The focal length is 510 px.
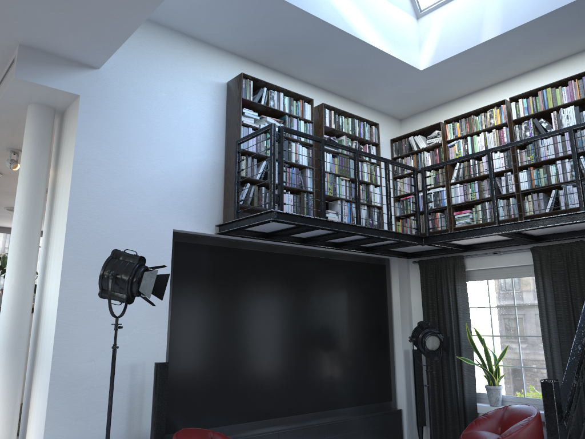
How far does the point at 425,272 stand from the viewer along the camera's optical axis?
22.2 ft

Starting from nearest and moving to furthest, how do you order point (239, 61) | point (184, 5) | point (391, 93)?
point (184, 5)
point (239, 61)
point (391, 93)

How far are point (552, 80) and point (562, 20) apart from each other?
96 cm

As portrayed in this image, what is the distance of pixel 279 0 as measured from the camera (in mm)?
4820

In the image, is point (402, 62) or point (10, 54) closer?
point (10, 54)

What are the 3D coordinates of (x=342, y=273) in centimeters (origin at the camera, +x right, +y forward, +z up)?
(63, 640, -94)

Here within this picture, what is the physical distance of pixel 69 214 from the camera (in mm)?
4272

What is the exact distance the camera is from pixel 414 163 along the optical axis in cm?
699

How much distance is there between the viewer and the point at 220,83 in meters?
5.57

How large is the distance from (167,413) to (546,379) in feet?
12.6

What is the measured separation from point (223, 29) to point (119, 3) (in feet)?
5.51

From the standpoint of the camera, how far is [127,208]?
4608 mm

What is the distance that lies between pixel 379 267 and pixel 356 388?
1596 mm

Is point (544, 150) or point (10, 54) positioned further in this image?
point (544, 150)

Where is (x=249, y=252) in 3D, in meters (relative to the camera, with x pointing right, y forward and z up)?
(-0.47, 5.54, -0.59)

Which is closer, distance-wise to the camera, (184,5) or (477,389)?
(184,5)

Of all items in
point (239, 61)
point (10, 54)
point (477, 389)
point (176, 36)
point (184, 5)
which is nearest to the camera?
point (10, 54)

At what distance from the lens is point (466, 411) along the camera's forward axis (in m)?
6.06

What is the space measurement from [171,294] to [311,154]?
7.37 ft

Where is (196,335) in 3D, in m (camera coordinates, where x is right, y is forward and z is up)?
(-0.94, 4.94, -1.33)

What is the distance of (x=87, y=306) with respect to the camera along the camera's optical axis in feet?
13.9

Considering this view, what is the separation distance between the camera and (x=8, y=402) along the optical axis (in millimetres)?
4088

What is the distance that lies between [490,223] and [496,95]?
169cm
